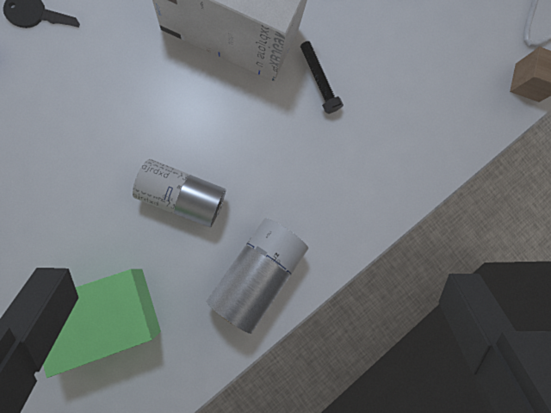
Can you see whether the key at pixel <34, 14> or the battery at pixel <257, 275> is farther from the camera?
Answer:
the key
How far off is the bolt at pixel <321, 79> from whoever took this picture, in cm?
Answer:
26.8 centimeters
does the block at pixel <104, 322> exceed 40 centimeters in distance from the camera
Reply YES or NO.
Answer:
NO
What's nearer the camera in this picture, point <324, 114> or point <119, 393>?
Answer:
point <119, 393>
